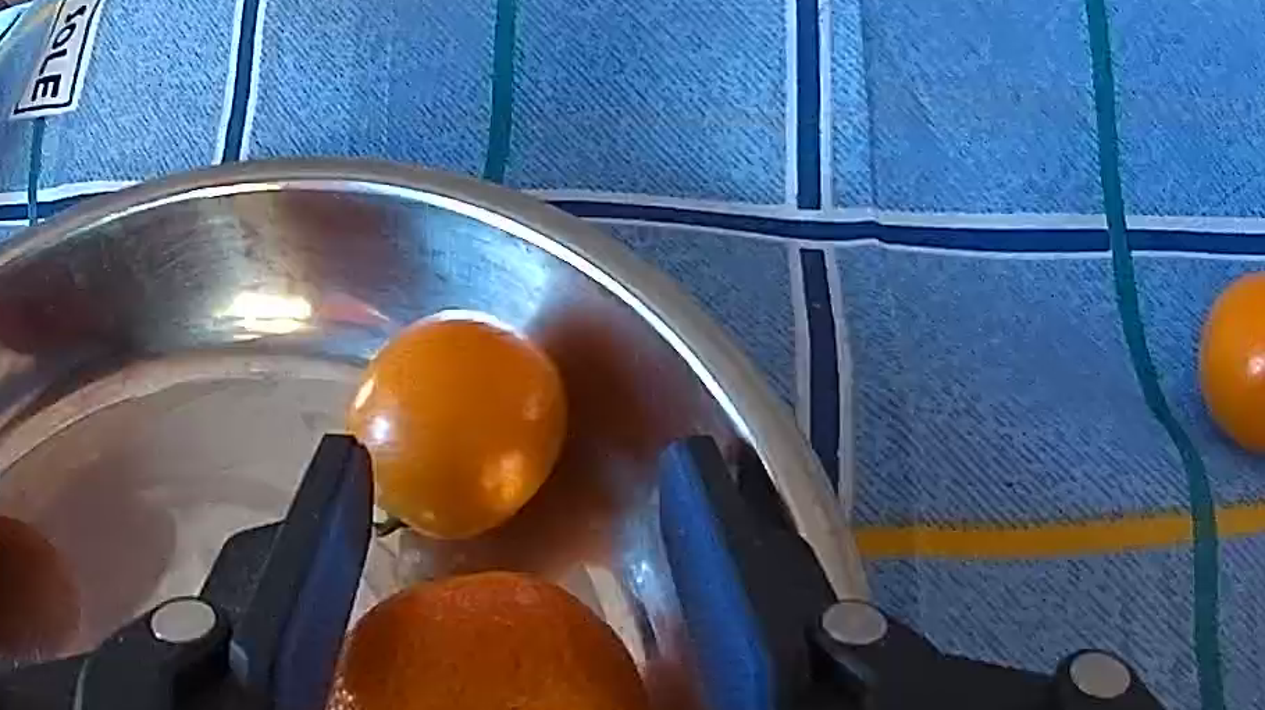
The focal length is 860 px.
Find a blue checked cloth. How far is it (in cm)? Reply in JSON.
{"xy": [959, 118], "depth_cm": 18.5}
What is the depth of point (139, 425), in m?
0.185
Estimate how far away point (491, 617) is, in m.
0.105
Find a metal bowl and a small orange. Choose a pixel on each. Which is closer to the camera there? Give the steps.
Metal bowl: pixel (156, 357), depth ≈ 19.4 cm
Small orange: pixel (458, 413), depth ≈ 13.5 cm
Compare the depths: 13.5 < 19.4
Closer to the camera: small orange
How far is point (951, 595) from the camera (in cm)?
12.5
